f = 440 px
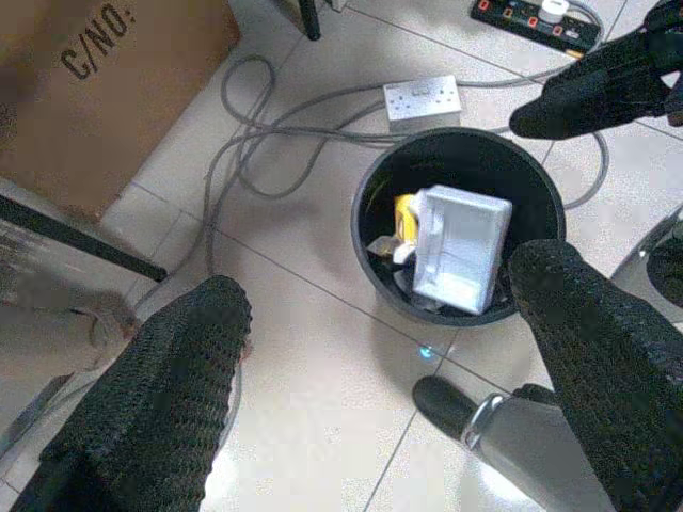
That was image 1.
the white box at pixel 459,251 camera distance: 22in
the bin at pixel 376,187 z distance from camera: 22in
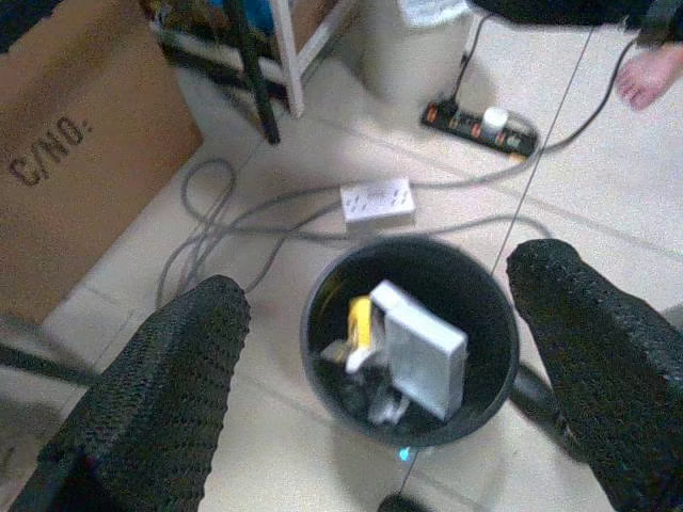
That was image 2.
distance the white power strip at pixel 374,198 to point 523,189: 12in
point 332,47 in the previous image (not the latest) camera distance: 34in
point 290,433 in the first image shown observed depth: 27in
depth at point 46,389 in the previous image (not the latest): 28in
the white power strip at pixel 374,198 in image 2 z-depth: 31in
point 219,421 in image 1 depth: 3in
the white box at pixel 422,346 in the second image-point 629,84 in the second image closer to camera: the white box at pixel 422,346 in the second image
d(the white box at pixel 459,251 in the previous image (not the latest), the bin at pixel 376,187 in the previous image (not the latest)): 5in
